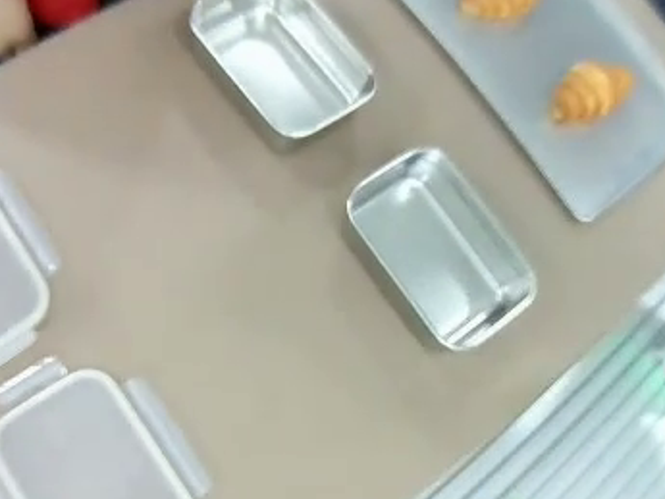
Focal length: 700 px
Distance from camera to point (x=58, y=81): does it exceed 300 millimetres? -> yes
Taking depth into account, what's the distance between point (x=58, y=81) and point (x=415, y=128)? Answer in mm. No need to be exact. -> 379
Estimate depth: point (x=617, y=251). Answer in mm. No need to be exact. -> 777
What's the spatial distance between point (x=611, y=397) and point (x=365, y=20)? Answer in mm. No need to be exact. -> 574
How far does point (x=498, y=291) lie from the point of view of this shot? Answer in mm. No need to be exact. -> 695
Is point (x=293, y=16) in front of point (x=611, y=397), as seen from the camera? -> yes
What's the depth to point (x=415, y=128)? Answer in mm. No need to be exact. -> 754
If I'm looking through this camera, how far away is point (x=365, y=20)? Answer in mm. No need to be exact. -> 786
